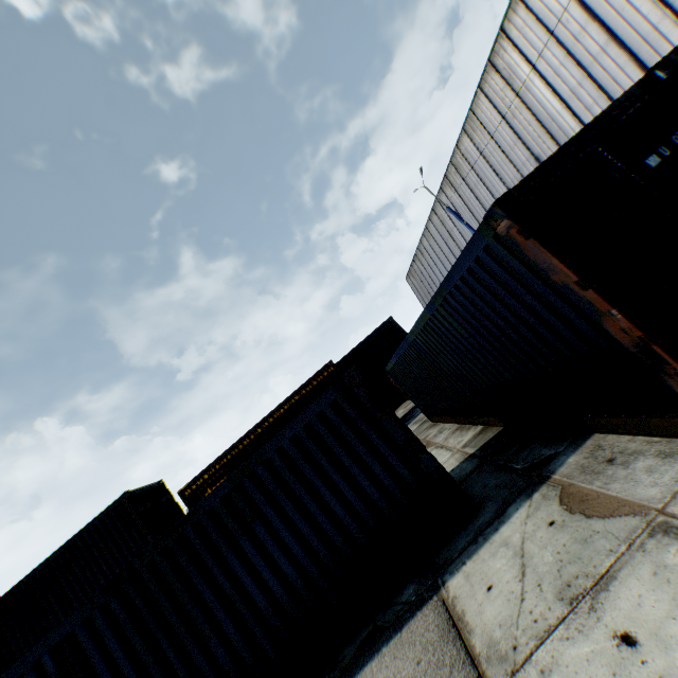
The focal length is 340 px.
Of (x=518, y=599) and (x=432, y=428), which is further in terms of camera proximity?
(x=432, y=428)

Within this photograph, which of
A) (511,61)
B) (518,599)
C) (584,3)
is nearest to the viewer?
(518,599)

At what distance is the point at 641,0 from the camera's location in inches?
450

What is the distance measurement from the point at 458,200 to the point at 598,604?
2803 centimetres

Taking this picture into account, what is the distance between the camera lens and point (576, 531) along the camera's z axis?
138 inches

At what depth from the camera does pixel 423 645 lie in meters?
3.78

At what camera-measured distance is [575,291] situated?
326 centimetres

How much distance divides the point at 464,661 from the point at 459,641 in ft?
0.84

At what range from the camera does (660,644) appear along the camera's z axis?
2191mm

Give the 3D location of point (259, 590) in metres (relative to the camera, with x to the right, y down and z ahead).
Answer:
(-1.24, 3.91, 5.26)

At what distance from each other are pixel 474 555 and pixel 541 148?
20250 mm

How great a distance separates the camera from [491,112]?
19.5m

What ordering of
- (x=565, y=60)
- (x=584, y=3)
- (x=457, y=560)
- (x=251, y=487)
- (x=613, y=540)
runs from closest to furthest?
(x=613, y=540)
(x=457, y=560)
(x=251, y=487)
(x=584, y=3)
(x=565, y=60)

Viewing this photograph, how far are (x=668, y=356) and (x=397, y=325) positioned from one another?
71.9 ft

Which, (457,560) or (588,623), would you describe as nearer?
(588,623)

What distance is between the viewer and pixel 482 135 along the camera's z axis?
20891 millimetres

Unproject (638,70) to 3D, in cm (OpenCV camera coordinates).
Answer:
(1095, -983, 1241)

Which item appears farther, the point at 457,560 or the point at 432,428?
the point at 432,428

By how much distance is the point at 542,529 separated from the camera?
12.8ft

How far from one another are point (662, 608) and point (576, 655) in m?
0.69

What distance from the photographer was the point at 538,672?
2615mm

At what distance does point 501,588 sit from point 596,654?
128cm

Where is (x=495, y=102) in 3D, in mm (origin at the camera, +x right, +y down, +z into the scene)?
(8686, -13161, 18844)
